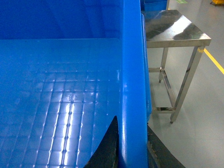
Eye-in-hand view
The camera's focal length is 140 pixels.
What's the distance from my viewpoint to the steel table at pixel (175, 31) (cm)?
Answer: That's 85.8 centimetres.
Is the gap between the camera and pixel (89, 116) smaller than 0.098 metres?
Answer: No
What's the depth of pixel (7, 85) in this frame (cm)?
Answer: 27.7 centimetres or so.
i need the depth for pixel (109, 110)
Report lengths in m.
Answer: Around 0.243 metres.
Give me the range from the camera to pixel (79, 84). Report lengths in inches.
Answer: 10.7 inches from the camera.
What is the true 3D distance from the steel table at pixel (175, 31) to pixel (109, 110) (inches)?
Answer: Approximately 32.2 inches.
